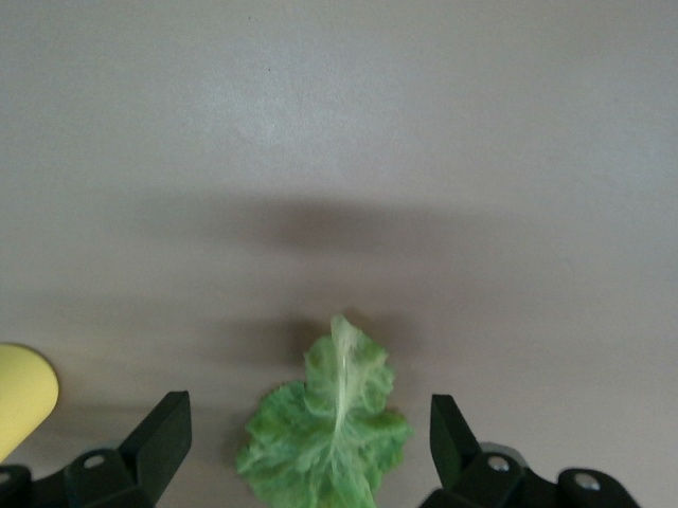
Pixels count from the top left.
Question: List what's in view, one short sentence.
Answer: A green lettuce leaf, part of a rounded yellow object and two black gripper fingers over a plain pale surface.

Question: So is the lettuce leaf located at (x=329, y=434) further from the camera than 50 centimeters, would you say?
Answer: nope

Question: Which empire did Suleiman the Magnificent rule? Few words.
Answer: The Ottoman Empire

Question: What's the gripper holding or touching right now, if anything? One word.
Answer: Nothing

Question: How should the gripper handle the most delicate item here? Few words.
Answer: Close gently, avoid crushing it

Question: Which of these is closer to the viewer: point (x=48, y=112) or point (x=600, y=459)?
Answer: point (x=48, y=112)

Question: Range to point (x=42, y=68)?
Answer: 24 centimeters

